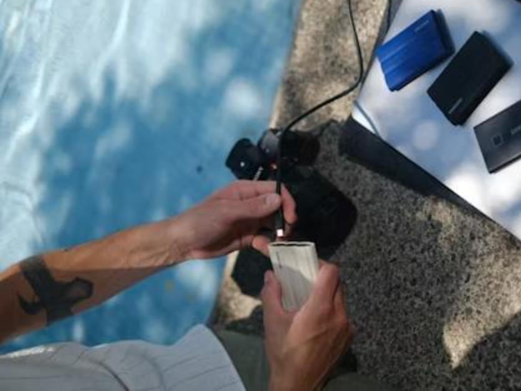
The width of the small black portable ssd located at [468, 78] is 4.7 centimetres.
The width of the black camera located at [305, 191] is 12.0 centimetres.
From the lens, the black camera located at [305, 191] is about 101.0 centimetres away.
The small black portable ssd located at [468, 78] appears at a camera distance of 91.5 centimetres.
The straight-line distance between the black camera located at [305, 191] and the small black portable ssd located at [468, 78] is 21.5 centimetres.
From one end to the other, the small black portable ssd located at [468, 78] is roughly 8.2 centimetres.
